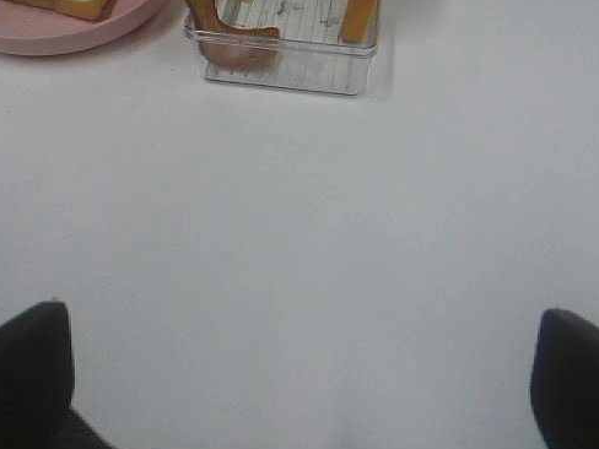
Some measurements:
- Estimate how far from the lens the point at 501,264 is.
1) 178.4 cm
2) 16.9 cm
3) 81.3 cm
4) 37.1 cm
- 4
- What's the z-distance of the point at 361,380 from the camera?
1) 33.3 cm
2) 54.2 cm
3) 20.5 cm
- 1
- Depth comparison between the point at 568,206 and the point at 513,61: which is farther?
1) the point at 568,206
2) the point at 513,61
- 2
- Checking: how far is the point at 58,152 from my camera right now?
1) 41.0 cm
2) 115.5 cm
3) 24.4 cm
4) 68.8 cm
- 1
